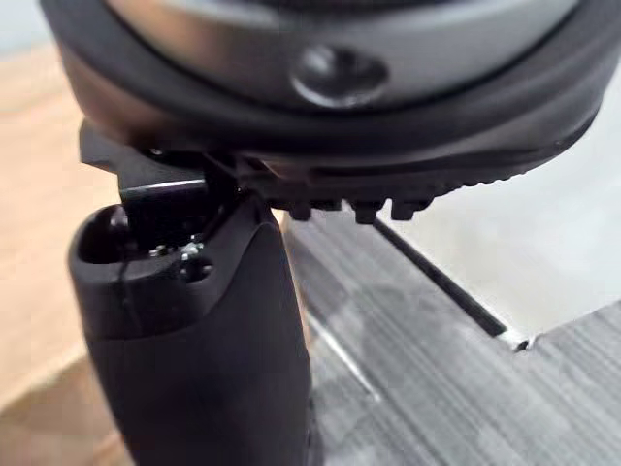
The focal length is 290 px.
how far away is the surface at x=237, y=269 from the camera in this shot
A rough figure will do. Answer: It's 6 cm away.
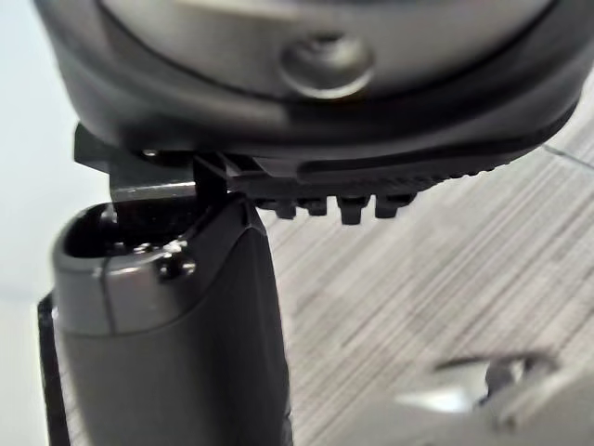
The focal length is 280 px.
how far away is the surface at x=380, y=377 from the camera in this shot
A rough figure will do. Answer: It's 57 cm away.
